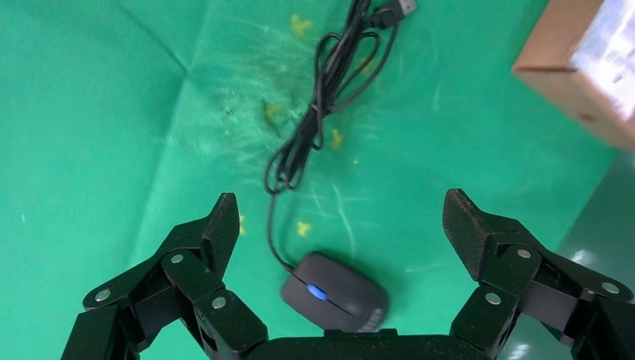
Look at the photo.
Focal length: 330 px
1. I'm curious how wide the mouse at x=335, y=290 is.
about 0.064 meters
